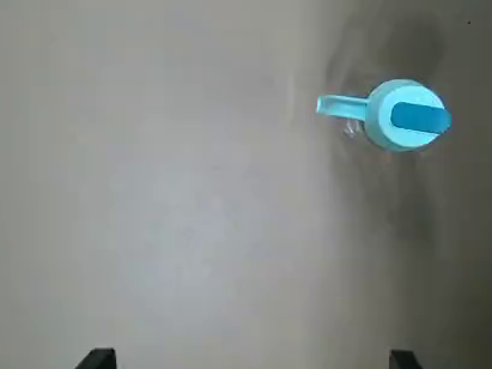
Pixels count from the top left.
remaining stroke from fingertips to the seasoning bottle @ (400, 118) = 10.3in.
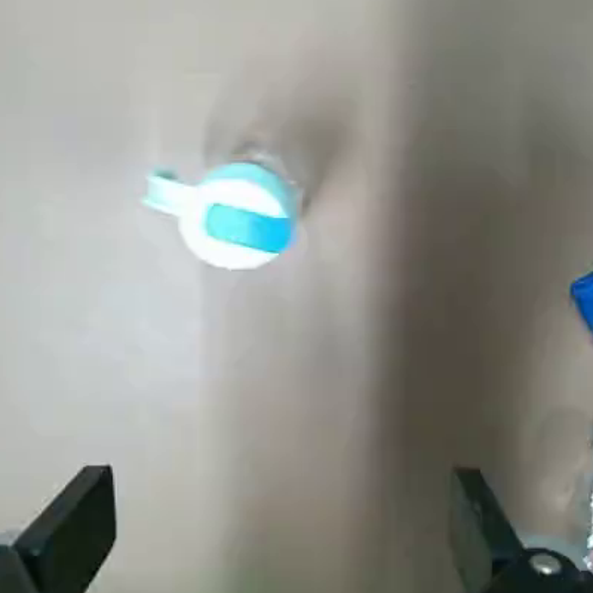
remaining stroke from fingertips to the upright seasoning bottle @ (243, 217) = 7.3in.
